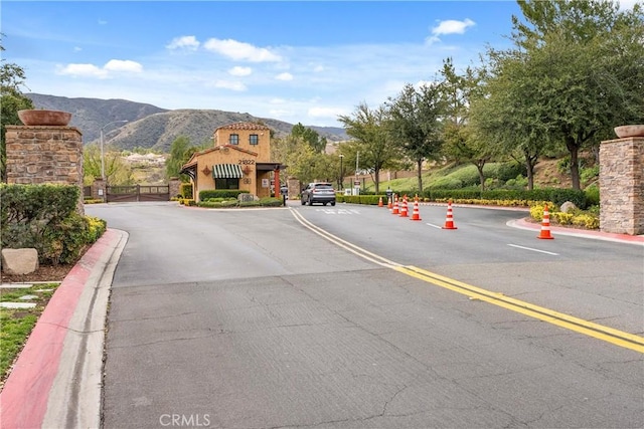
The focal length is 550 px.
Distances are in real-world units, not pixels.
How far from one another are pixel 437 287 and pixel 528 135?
18538mm

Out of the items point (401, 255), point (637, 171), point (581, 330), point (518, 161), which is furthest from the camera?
point (518, 161)

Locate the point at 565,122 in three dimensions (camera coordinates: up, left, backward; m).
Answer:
(3.97, -10.43, -23.81)

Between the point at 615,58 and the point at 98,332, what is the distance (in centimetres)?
2530

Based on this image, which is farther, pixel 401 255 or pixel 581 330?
pixel 401 255

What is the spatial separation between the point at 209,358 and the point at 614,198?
53.1 feet

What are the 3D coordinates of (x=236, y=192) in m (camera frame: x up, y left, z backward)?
(1.63, 6.25, -40.78)

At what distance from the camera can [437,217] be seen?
24875mm

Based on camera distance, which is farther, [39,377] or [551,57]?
[551,57]

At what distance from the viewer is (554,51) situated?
24.8 m

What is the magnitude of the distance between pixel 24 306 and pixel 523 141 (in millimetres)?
22489

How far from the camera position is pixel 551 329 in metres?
6.08

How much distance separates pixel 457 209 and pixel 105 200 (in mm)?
36689

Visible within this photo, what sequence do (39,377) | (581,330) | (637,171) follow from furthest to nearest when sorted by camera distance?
(637,171)
(581,330)
(39,377)

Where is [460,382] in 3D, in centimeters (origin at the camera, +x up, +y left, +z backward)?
(-138, -113, -455)

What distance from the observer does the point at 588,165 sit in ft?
143

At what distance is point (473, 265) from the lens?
10.6m

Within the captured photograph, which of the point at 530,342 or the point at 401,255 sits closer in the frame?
the point at 530,342

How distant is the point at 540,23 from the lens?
45812 mm

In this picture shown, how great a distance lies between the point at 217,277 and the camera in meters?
9.59

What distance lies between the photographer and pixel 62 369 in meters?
5.06

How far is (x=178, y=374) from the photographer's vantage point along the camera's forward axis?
4840 mm

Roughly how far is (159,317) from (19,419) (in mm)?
2886
